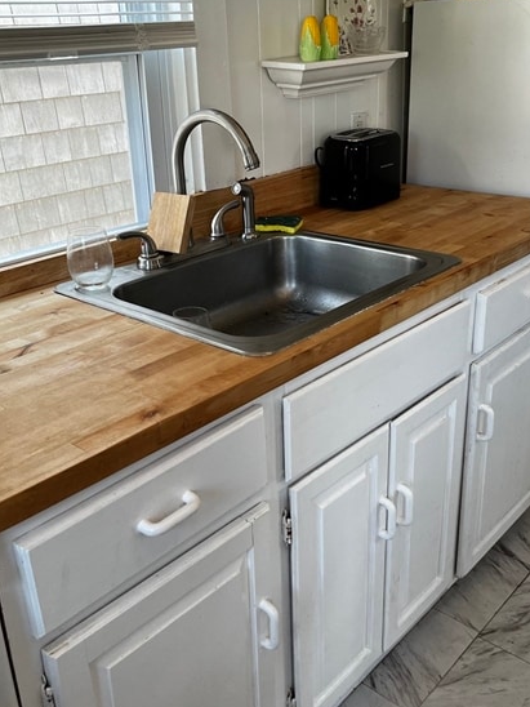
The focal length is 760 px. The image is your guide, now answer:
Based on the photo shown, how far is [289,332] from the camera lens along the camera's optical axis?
1235 mm

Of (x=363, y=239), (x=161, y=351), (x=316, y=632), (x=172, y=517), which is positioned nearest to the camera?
(x=172, y=517)

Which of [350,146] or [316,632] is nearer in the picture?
[316,632]

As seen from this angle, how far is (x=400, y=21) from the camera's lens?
2.30 m

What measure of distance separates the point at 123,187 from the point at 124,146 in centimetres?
9

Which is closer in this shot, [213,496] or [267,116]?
[213,496]

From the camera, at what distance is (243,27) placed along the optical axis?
180 centimetres

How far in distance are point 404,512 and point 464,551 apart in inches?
17.1

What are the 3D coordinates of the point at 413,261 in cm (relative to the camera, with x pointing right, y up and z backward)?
(31, 20, -161)

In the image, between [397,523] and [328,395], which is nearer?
[328,395]

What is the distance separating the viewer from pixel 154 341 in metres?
1.24

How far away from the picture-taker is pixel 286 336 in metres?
1.22

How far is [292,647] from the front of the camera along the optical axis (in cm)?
138

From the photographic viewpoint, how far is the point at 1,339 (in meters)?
1.27

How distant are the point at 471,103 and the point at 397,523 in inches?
50.9

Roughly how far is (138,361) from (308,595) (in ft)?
1.78

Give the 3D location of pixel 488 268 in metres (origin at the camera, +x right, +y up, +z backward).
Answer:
(0.47, 0.18, -1.60)

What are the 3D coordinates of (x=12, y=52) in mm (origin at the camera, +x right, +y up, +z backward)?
(-458, 545, -1368)

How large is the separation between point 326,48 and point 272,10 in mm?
168

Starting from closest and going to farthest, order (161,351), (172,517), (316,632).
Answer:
(172,517) < (161,351) < (316,632)

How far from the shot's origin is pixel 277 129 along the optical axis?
1977 millimetres

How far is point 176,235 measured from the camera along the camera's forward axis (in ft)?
5.31

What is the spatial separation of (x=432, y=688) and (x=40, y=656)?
1.11 m
